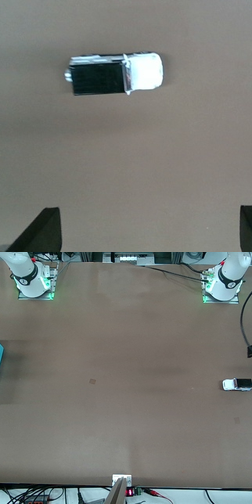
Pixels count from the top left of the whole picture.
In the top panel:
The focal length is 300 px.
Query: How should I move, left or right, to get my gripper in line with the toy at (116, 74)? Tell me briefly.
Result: From the hand's current position, the toy at (116, 74) is to the left.
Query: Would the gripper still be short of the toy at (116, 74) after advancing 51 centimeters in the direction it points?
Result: no
